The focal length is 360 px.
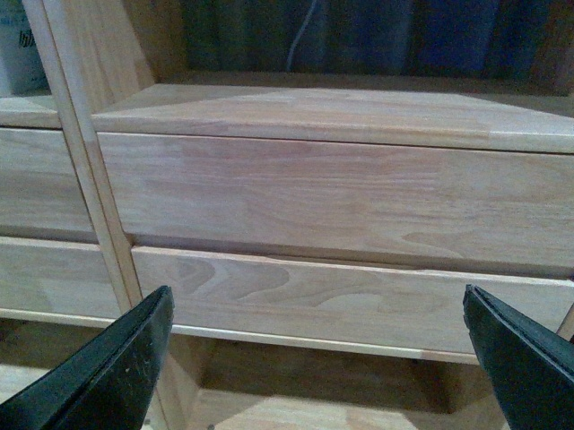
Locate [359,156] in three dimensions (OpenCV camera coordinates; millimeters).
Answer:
(75, -66, 374)

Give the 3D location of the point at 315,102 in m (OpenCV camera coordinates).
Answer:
(0.035, -0.146, 0.445)

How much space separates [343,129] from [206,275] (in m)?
0.27

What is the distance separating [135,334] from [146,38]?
53.9 cm

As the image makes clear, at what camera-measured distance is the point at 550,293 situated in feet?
1.45

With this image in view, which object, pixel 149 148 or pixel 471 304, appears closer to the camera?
pixel 471 304

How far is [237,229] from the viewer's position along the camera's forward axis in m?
0.45

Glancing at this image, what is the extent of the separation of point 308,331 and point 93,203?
0.34 metres

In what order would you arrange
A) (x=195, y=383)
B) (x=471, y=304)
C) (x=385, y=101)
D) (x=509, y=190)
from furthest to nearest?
(x=195, y=383) > (x=385, y=101) > (x=509, y=190) > (x=471, y=304)

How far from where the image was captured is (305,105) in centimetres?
43.1

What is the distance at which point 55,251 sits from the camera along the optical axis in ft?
1.67

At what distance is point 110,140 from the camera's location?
0.40 meters

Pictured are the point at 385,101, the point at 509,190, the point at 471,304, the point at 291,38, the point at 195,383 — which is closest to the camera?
the point at 471,304

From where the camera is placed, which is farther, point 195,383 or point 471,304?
point 195,383

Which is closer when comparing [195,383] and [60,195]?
[60,195]

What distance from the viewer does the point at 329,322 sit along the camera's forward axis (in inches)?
20.21

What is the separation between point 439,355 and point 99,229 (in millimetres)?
513

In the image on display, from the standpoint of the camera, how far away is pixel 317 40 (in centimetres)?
67.7

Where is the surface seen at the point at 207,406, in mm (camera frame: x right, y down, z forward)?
(-189, 445, 843)

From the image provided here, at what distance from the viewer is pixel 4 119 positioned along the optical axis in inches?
16.10

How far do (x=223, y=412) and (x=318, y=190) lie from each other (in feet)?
2.21

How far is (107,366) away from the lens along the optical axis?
0.227 feet

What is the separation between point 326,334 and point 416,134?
315 mm
